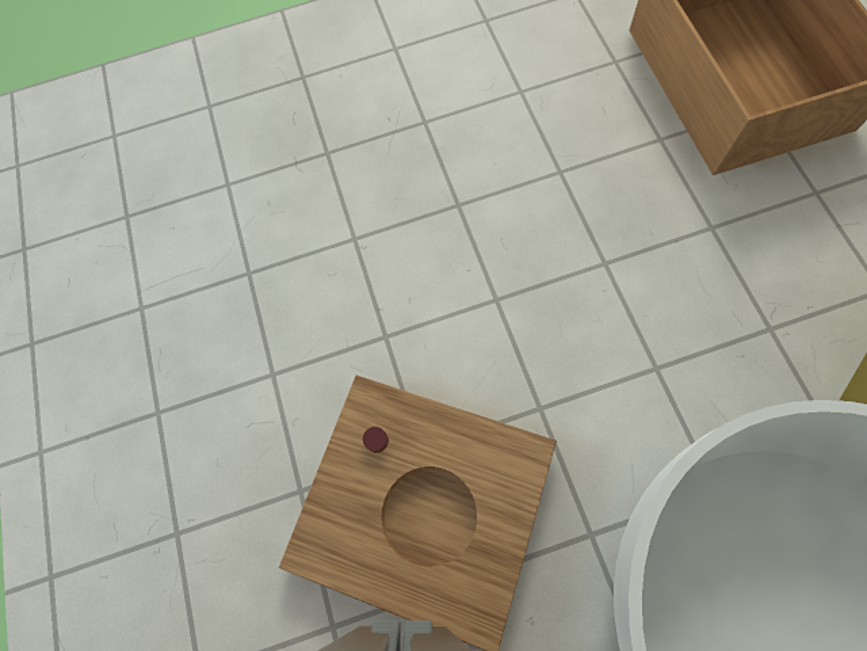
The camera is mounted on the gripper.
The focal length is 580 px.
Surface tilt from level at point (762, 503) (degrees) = 0
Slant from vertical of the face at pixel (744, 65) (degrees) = 90
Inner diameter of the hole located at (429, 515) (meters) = 0.04
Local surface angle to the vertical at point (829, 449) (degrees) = 12
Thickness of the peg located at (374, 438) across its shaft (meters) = 0.01
